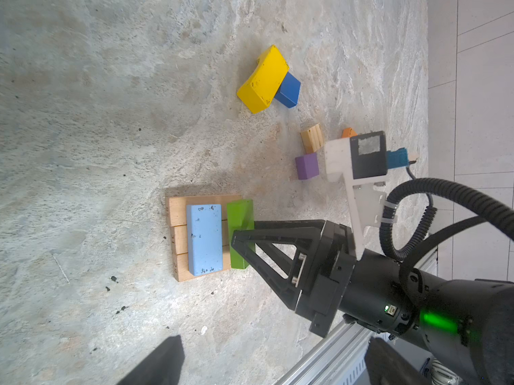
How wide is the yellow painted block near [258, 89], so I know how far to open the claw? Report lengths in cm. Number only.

3.1

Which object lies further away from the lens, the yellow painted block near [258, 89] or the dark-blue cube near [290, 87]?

dark-blue cube

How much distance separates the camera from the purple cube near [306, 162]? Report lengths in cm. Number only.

30.8

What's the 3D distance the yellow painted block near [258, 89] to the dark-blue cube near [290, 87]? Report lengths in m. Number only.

0.063

